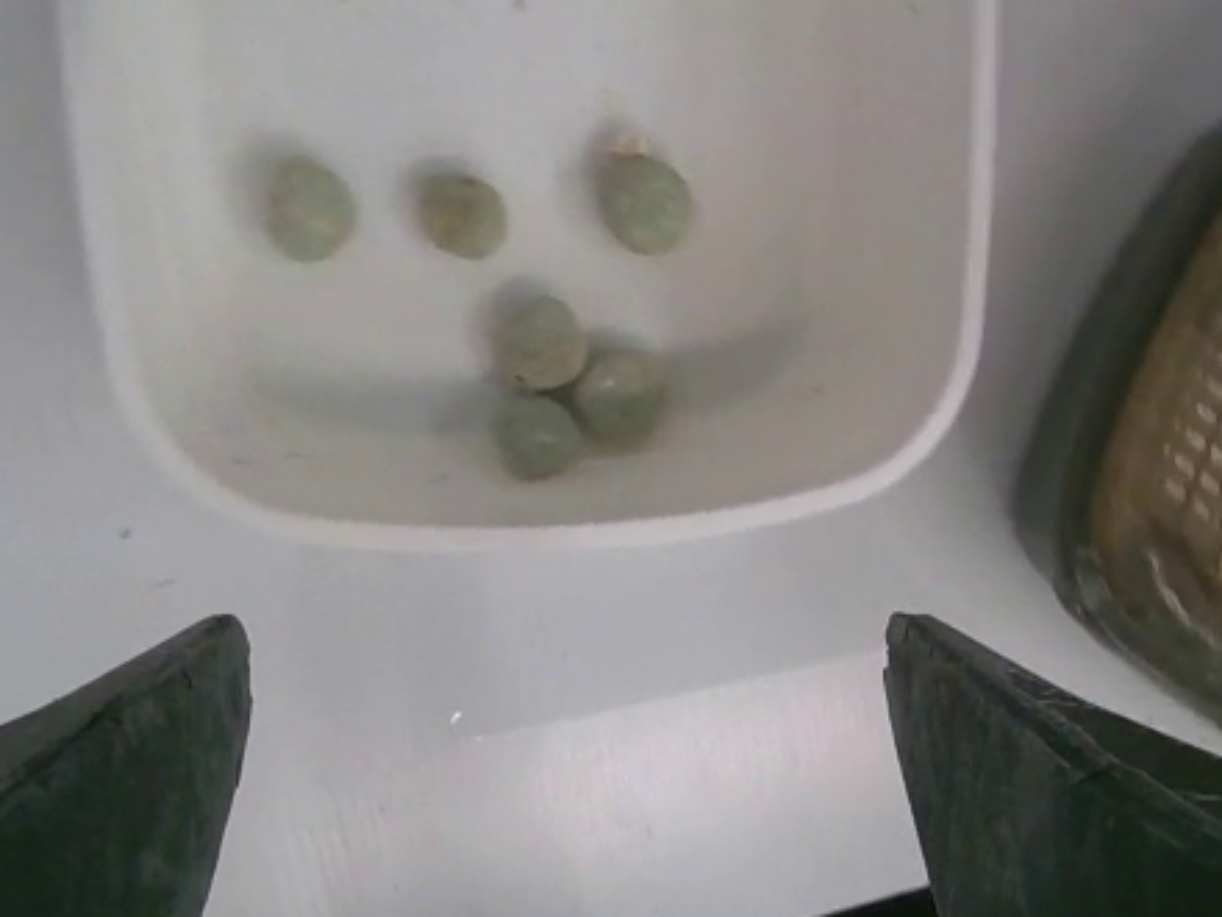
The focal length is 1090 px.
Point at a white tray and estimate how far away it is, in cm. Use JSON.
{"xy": [384, 4], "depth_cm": 37.4}
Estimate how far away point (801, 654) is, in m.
0.446
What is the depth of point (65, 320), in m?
0.364
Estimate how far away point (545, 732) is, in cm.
42.3
